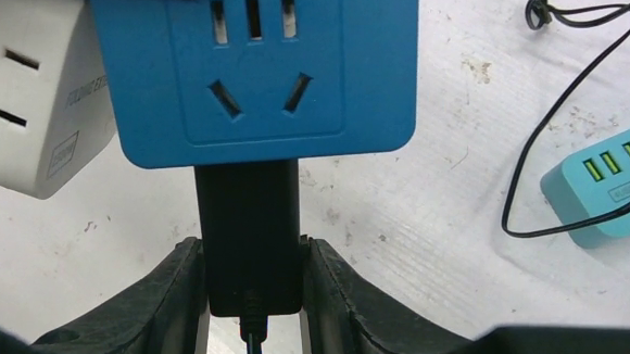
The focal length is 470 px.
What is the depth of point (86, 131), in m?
0.124
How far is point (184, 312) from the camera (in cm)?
10.4
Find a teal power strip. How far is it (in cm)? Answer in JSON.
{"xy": [618, 167], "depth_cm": 24.4}
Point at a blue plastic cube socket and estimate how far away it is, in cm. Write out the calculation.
Location: (260, 65)
Edges: (104, 58), (417, 34)
Size in pixels = sqrt((417 - 104)^2 + (58 - 34)^2) = 314 px
Physical size ≈ 5.8 cm
Depth = focal length * physical size / size in pixels = 470 * 5.8 / 314 = 8.7 cm
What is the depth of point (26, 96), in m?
0.096
